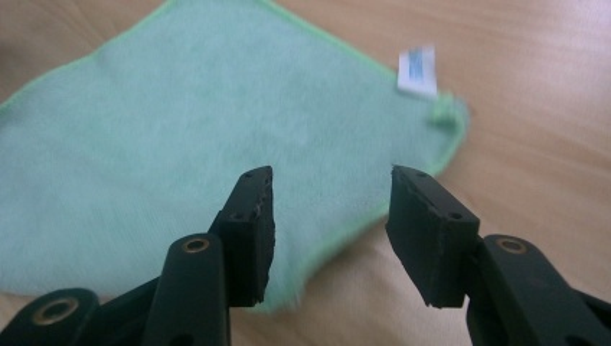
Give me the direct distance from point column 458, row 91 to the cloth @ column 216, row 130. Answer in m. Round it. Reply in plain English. They're about 0.15 m apart.
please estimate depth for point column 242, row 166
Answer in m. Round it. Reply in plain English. I'd estimate 0.18 m.
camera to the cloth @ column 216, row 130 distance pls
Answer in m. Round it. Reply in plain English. 0.19 m or so.
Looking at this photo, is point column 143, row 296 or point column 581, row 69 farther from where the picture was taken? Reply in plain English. Probably point column 581, row 69.
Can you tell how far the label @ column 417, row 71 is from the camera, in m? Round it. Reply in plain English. Around 0.20 m.
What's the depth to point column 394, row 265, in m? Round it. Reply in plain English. Depth: 0.15 m.
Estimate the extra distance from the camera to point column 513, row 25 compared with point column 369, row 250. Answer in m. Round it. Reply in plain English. The gap is 0.05 m.
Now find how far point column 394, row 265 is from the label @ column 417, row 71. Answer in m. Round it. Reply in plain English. I'd say 0.12 m.
